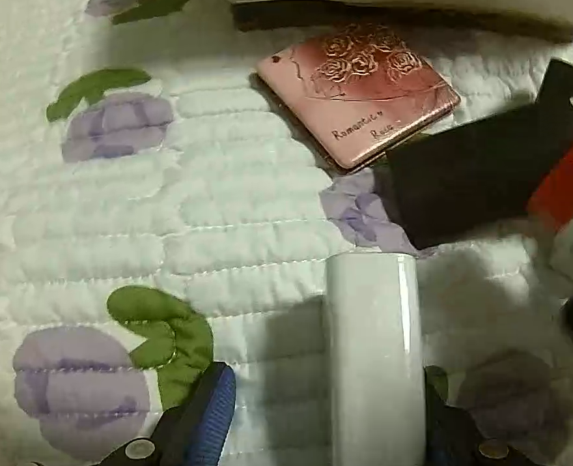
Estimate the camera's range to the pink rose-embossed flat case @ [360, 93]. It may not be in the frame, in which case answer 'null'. About 16.0 cm.
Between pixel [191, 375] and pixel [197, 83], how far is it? About 12.3 cm.
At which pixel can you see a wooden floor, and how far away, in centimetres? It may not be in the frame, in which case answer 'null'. null
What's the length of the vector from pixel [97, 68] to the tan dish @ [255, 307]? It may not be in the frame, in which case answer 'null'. null
